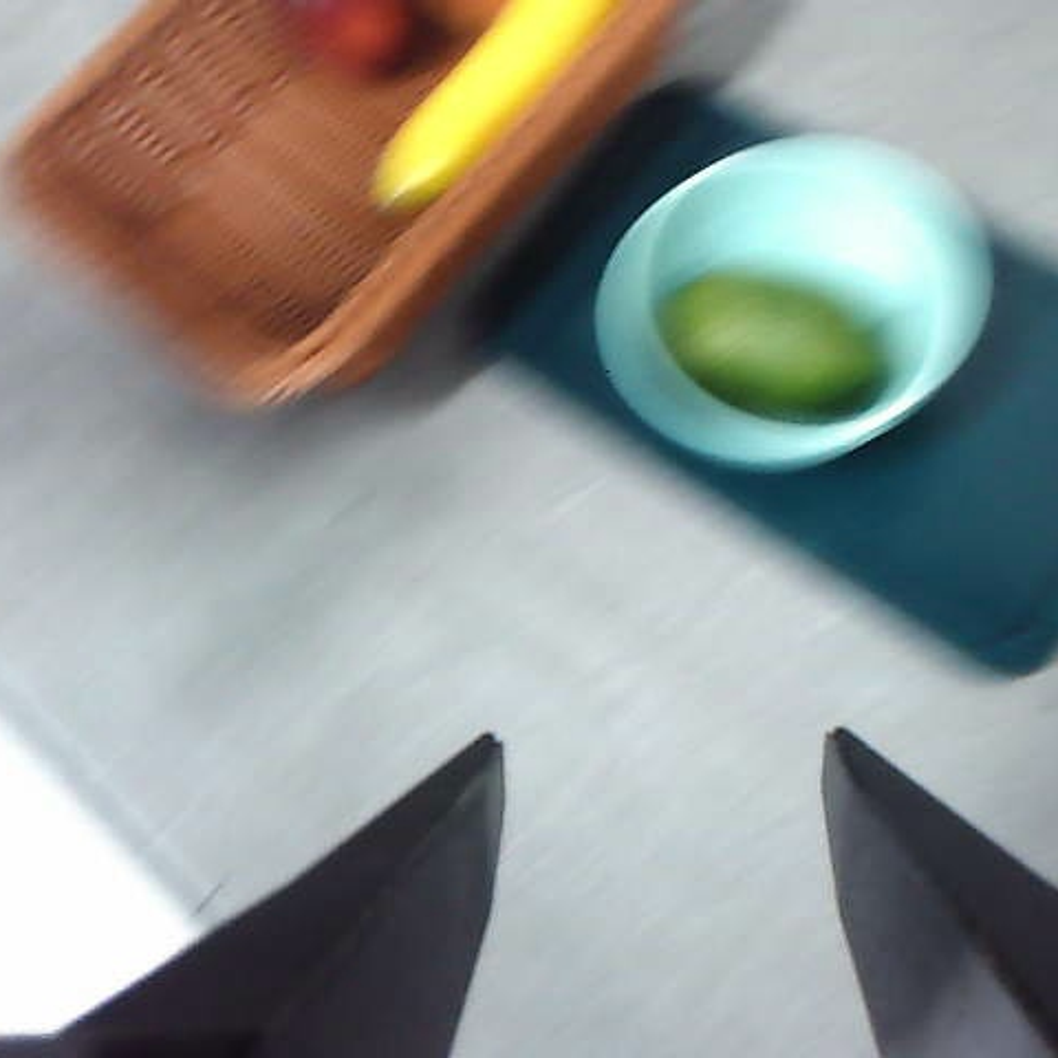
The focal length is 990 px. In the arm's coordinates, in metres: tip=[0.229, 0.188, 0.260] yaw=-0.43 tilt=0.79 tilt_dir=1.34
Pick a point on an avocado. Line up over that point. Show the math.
Avocado: pixel (772, 344)
Spot straight below the gripper: (790, 881)
Gap right in the picture ≈ 0.004 m
Gap up in the picture ≈ 0.173 m
Picture right, in the arm's axes = (cos(yaw), sin(yaw)) = (cos(-0.43), sin(-0.43)) = (0.909, -0.417)
Picture up, in the arm's axes = (-sin(yaw), cos(yaw)) = (0.417, 0.909)
Move = gap right · picture right + gap up · picture up = 0.004 · (0.909, -0.417) + 0.173 · (0.417, 0.909) = (0.076, 0.156) m
Goal = tip + move = (0.229, 0.188) + (0.076, 0.156) = (0.305, 0.344) m
Length of the move = √(0.076² + 0.156²) = 0.174 m
Lined up to begin with (within 0.02 m)? 0.174 ≥ 0.02, so no
